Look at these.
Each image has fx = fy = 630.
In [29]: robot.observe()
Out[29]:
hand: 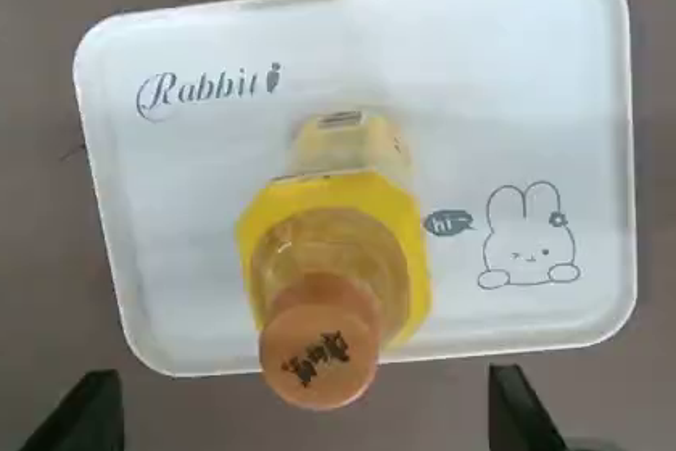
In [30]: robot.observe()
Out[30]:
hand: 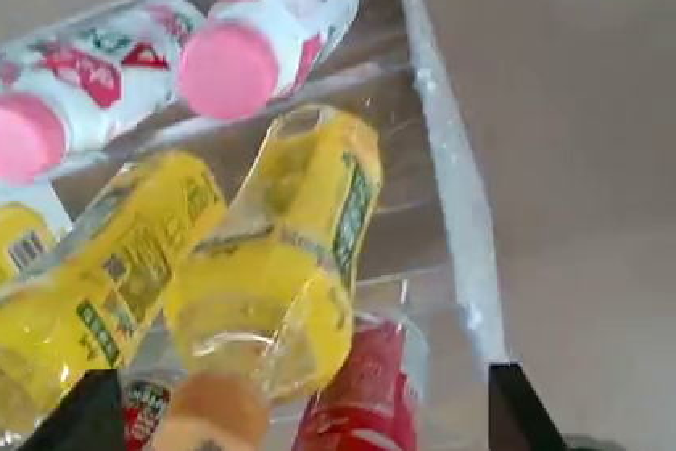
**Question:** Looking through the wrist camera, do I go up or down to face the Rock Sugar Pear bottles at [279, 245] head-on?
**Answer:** up

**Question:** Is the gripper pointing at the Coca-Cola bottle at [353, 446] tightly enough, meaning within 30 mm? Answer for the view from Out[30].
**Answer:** No.

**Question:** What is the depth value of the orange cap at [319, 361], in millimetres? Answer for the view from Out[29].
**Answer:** 149

